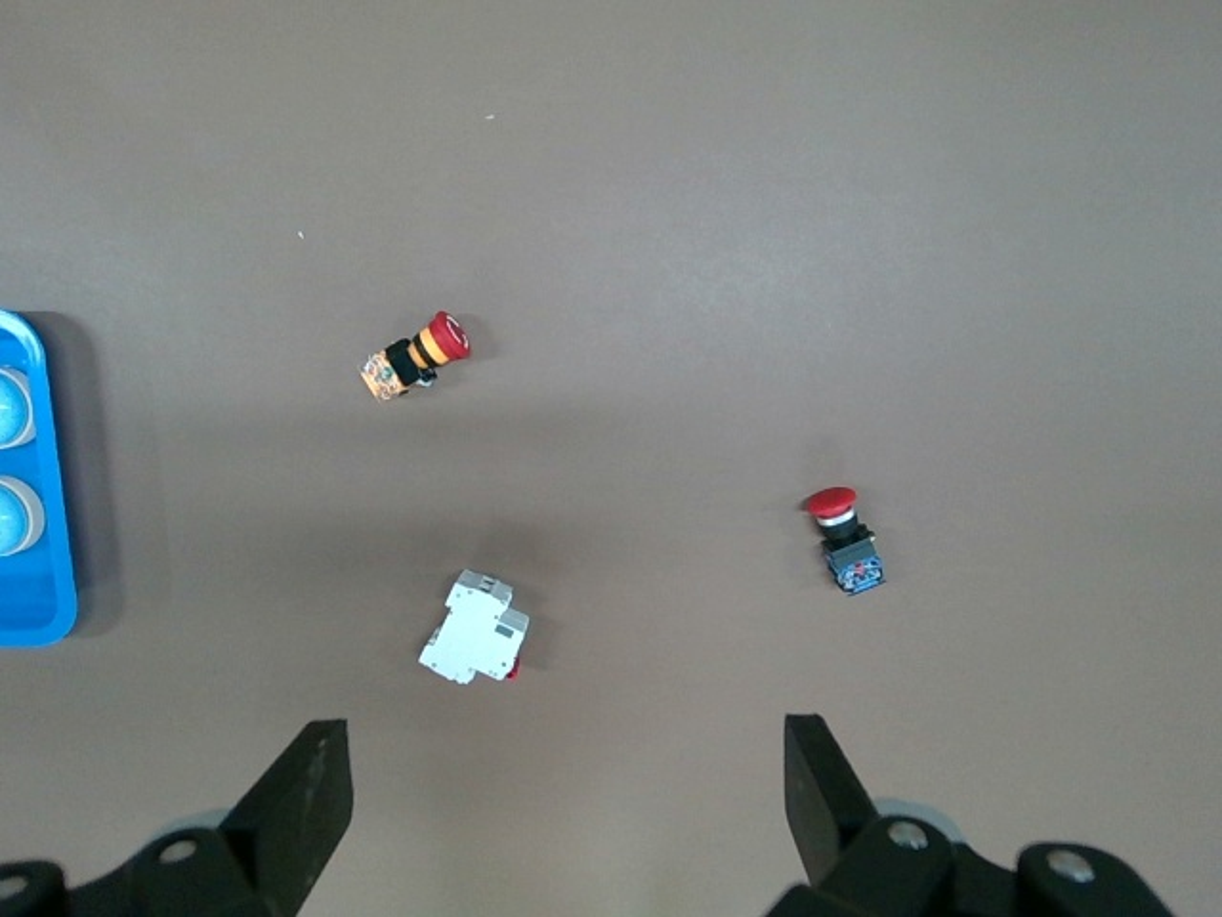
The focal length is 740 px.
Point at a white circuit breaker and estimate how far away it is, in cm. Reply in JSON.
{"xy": [472, 631], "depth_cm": 56.6}
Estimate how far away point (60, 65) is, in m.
0.535
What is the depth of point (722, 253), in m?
0.548
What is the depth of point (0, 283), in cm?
56.3
